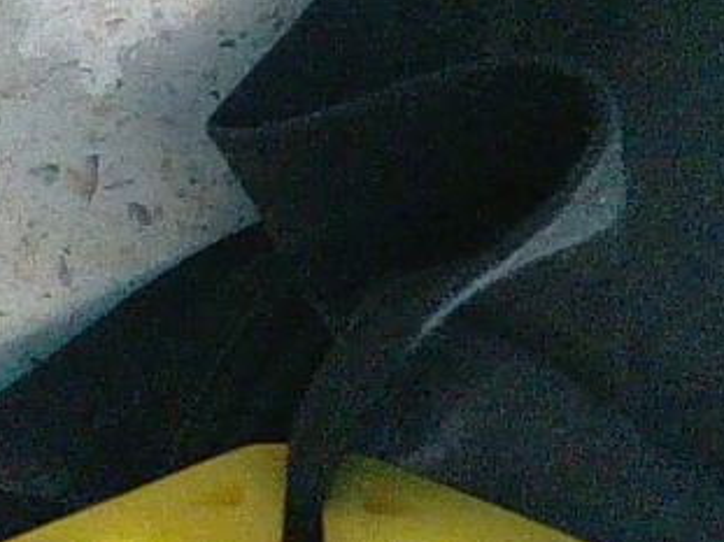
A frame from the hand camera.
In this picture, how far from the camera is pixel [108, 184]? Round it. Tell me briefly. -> Somewhere near 12 cm.
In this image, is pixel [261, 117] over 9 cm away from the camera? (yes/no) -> Yes
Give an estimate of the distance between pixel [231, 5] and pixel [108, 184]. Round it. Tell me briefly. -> Around 3 cm, point to point.
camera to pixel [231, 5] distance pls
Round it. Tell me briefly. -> It's about 12 cm away.
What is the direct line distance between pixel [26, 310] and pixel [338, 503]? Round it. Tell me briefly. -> Looks like 6 cm.
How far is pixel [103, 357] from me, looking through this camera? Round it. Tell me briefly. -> Maybe 13 cm.
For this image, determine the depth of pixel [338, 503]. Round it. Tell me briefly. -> About 8 cm.
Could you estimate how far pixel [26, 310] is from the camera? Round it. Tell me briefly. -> It's 12 cm away.
